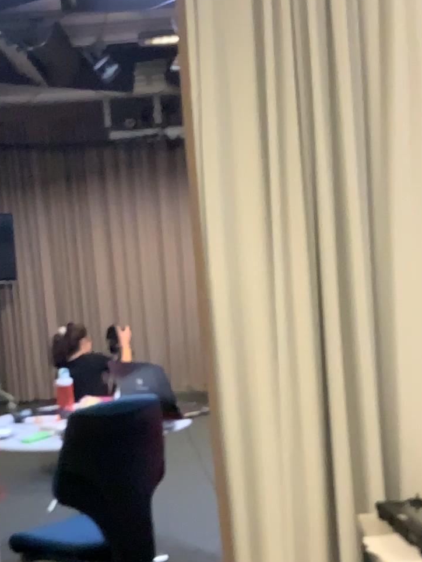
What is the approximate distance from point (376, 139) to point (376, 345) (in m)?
0.57

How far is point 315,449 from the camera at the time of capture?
265 centimetres

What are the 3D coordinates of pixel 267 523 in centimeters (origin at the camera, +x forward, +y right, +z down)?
(267, 16, 70)

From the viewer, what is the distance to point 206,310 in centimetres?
261

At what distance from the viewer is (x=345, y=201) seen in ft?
8.64

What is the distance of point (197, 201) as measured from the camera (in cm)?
261

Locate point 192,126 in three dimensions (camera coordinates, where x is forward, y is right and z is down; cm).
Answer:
(261, -5, -42)

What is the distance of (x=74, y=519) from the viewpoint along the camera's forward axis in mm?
3163

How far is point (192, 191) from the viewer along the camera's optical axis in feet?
8.61

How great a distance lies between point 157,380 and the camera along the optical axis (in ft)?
11.4

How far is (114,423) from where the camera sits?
3018mm

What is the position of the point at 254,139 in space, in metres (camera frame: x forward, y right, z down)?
(2.60, 0.12, -0.39)

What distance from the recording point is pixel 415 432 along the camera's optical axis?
266cm
